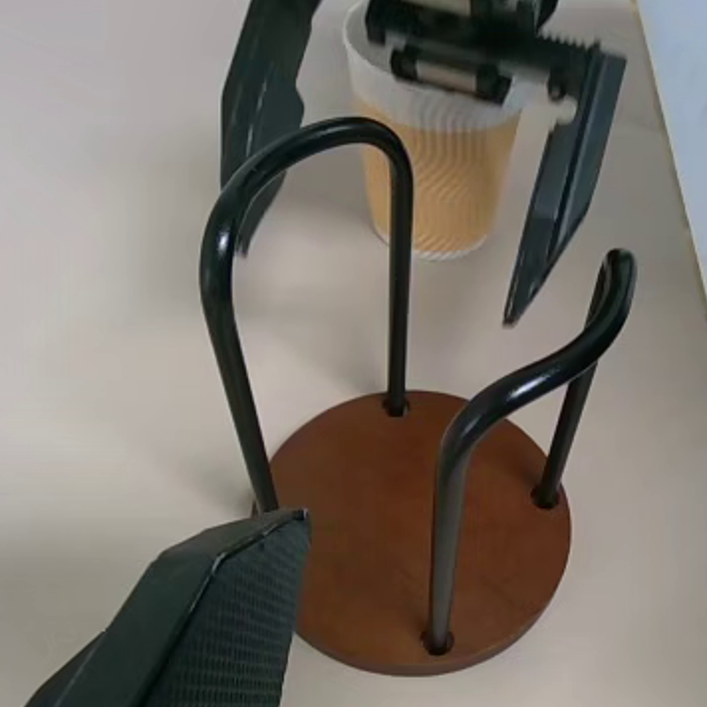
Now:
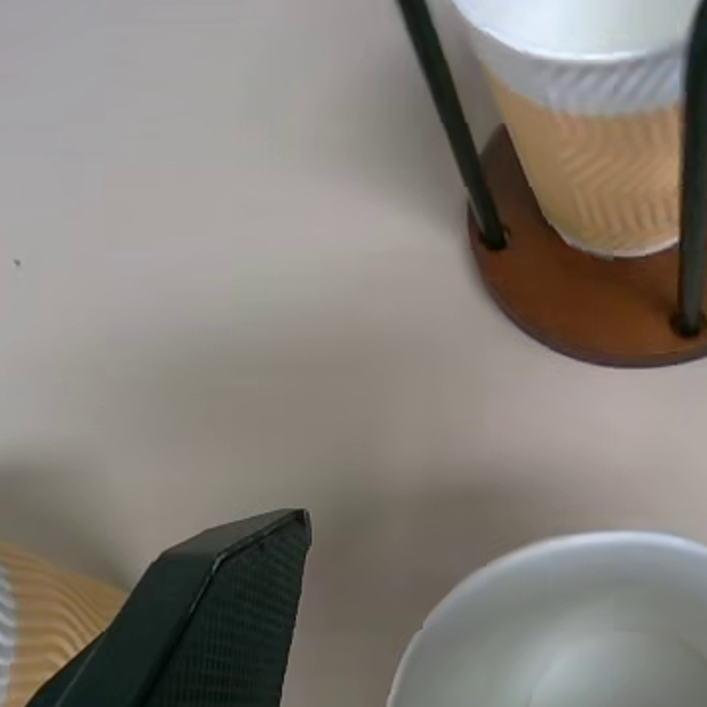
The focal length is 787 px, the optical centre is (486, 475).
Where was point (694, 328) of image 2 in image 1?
[441, 648]
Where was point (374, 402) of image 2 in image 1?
hidden
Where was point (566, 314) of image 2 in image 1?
[328, 616]
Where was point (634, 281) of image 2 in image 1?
[395, 593]
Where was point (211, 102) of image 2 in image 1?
[20, 346]
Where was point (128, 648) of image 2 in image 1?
on the gripper
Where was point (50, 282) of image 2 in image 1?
out of view
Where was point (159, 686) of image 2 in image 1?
on the gripper
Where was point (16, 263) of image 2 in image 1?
out of view
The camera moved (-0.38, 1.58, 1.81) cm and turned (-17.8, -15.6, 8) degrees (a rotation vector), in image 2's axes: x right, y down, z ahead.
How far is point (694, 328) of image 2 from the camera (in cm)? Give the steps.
Match in image 1: (441, 648)
Lens distortion: small
With the camera's turn undone = (441, 648) rotated by (17.8, 15.6, -8) degrees = (665, 390)
Disparity in y = 390 - 328 = 62 px
Pixels from centre = 390 - 475 = -85 px
Depth = (focal length × move down - pixels from centre × move ahead) / disparity = (787 × 1.58 - (-85) × 1.81) / 62 = (1243.46 - (-153.85)) / 62 = 1397.31 / 62 = 22.5 cm
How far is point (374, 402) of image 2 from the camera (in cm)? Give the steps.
Match in image 1: hidden, so can't triangulate
Depth ≈ 24.8 cm
